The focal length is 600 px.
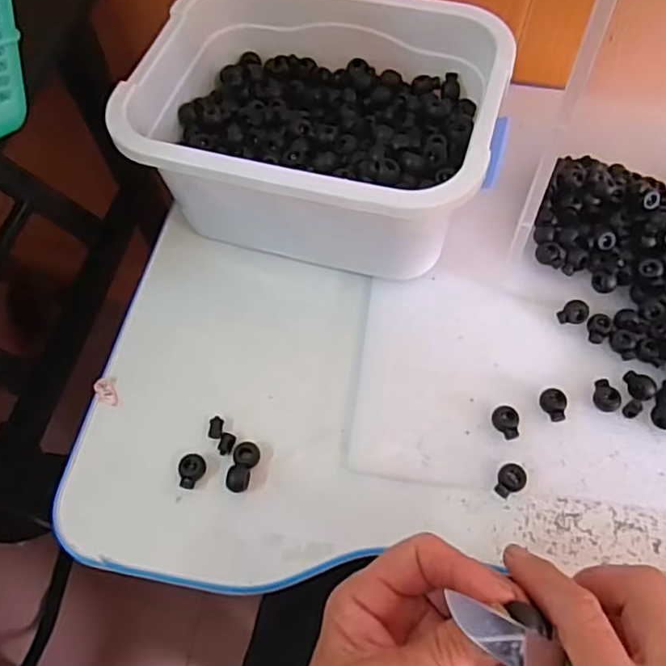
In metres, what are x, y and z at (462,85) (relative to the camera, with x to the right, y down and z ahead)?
(0.100, -0.191, 0.455)

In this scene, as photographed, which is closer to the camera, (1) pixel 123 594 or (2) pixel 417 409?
(2) pixel 417 409

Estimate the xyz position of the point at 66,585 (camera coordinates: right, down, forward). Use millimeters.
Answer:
(-422, 400, 976)

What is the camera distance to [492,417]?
406mm

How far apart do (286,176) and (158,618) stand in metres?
0.837

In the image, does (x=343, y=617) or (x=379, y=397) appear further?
(x=379, y=397)

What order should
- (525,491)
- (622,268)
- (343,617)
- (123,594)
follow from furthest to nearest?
(123,594) → (622,268) → (525,491) → (343,617)

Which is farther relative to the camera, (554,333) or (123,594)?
(123,594)

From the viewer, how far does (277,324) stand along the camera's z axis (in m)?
0.460

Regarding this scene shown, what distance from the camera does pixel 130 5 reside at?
56.6cm

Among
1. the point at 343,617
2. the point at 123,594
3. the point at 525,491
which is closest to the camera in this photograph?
the point at 343,617

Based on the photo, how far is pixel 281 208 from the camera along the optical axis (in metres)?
0.465

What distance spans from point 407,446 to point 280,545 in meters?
0.104

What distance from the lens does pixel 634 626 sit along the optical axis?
0.244m

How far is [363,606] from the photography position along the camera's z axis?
0.879 ft

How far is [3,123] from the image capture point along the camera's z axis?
1.274ft

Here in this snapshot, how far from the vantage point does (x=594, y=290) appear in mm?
444

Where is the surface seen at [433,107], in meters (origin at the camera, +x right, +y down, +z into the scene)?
(0.073, -0.163, 0.426)

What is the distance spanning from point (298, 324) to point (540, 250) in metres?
0.195

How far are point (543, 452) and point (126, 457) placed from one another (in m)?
0.282

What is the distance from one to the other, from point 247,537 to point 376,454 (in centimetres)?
9.8

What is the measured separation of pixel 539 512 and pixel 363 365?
0.502 ft

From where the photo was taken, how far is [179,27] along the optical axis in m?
0.441
